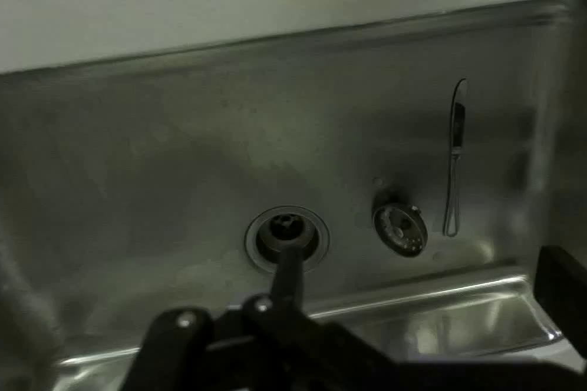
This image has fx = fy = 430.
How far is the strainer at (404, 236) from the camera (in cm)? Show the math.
True size: about 7.8 cm
Endpoints: (389, 202), (413, 257)
Size in pixels = sqrt((413 - 389)^2 + (257 - 202)^2) = 60 px
Distance = focal length * true size / size in pixels = 430 * 7.8 / 60 = 55.9 cm
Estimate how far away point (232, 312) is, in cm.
11.8
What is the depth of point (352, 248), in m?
0.620
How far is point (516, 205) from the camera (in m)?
0.601
